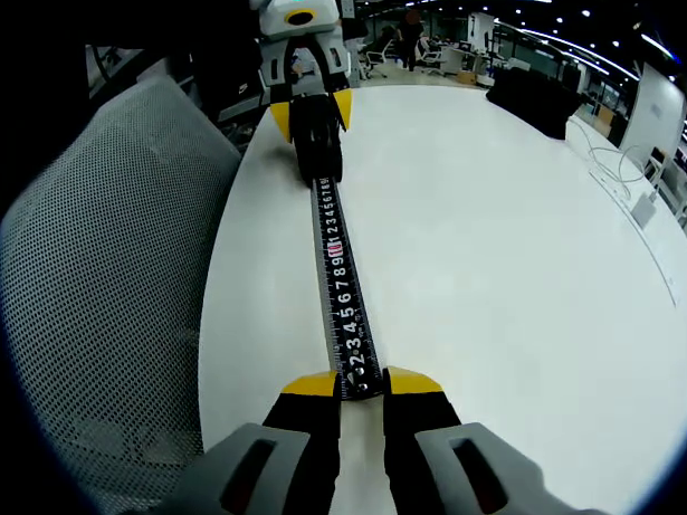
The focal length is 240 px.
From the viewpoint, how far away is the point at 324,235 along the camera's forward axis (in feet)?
0.607

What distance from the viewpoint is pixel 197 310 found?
19.1 cm

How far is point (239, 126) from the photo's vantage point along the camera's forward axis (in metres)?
1.331

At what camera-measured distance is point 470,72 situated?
9.372 feet

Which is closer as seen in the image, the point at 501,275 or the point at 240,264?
the point at 501,275

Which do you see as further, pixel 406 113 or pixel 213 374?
pixel 406 113

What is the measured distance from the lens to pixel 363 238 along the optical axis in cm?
18.9

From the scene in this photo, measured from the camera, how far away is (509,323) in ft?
0.424

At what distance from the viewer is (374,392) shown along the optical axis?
0.364 feet

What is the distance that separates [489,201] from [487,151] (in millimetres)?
120

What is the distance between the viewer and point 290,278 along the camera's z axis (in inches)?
6.90

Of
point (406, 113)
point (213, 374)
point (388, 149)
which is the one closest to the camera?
point (213, 374)

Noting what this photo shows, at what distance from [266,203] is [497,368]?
0.812 ft

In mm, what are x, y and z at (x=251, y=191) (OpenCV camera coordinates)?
(-106, -76, 253)

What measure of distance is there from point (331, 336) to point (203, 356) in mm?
101

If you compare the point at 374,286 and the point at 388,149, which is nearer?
the point at 374,286

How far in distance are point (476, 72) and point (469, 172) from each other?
15.569 feet

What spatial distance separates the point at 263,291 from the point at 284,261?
2.9cm

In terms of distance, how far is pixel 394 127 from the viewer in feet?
1.025

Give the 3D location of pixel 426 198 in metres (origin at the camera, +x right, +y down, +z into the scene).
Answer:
(0.077, -0.056, 0.210)

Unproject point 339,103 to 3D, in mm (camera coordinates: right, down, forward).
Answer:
(-7, -162, 213)

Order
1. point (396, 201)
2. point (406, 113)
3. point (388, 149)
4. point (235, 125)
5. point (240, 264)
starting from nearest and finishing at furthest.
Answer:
point (240, 264), point (396, 201), point (388, 149), point (406, 113), point (235, 125)

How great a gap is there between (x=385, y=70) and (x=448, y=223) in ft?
15.965
